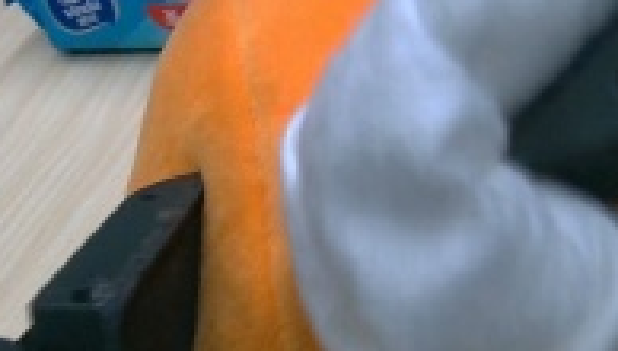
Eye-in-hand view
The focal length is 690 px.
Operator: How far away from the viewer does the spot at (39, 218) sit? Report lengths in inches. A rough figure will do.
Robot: Roughly 10 in.
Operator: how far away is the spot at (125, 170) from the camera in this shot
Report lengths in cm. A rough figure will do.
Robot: Roughly 27 cm.
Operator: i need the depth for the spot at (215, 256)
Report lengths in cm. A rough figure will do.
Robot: Roughly 8 cm.
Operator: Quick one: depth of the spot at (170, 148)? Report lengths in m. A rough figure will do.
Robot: Roughly 0.10 m.
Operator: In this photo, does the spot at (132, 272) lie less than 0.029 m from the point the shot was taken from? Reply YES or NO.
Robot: NO.
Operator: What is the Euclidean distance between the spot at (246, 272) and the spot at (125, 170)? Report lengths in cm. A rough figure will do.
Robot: Roughly 20 cm.
